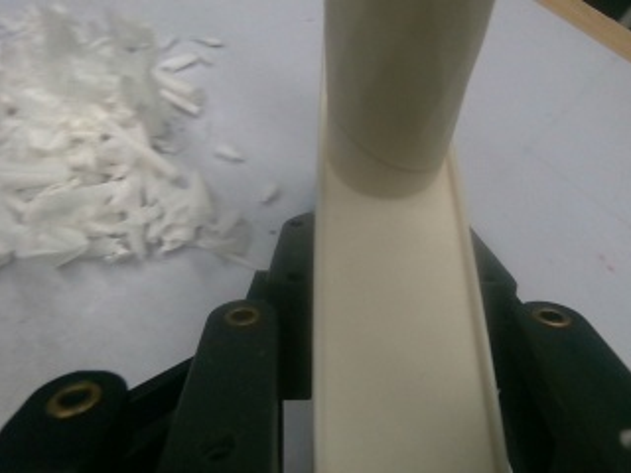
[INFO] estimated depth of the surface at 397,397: 7 cm.
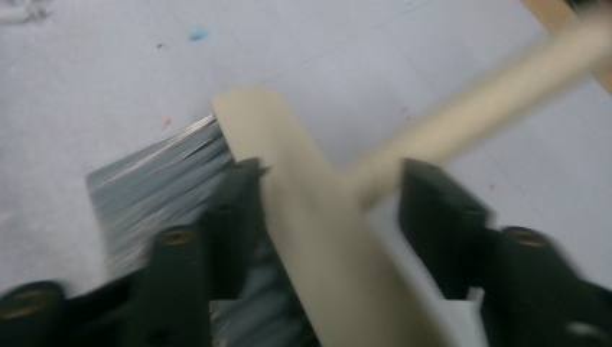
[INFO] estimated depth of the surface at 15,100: 15 cm.
